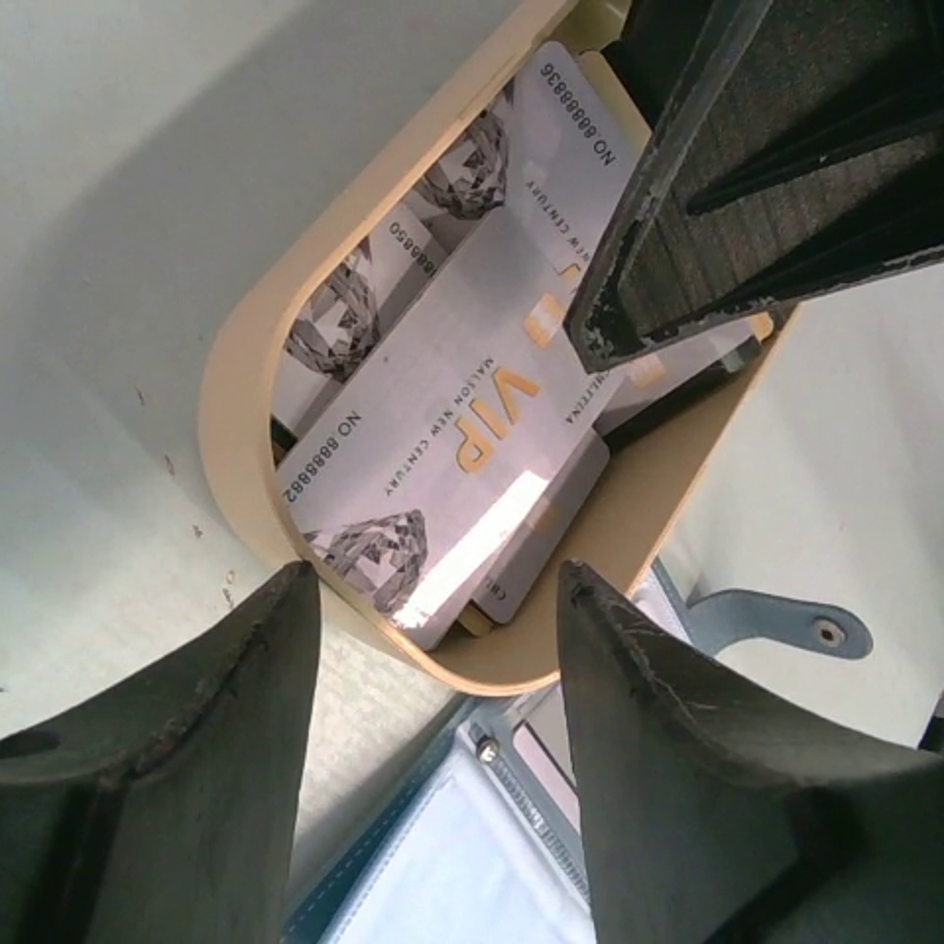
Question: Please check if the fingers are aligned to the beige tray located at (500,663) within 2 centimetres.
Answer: no

